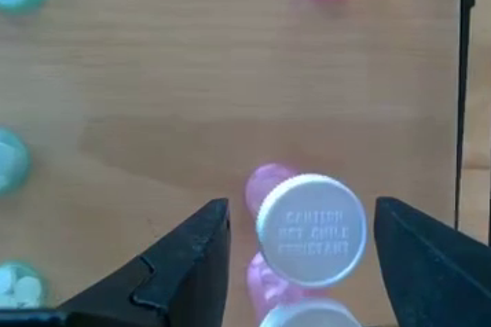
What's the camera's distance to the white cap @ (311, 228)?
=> Approximately 4.2 inches.
